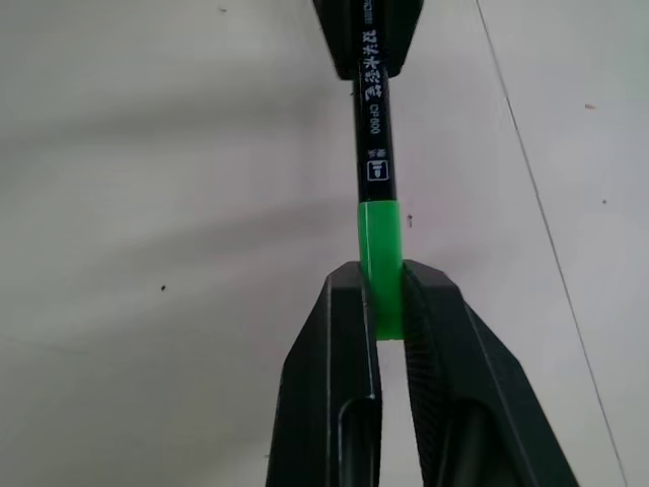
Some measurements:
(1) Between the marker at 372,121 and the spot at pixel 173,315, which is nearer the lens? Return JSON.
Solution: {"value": "marker at 372,121"}
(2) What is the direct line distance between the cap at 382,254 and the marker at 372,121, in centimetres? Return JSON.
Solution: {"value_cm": 4}
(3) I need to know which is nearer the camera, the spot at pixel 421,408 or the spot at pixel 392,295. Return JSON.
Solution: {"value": "spot at pixel 421,408"}
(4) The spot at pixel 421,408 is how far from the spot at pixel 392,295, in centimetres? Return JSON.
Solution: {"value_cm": 3}
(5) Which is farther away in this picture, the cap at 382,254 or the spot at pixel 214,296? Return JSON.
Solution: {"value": "spot at pixel 214,296"}
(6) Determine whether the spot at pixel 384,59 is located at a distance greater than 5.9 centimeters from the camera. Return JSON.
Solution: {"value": true}
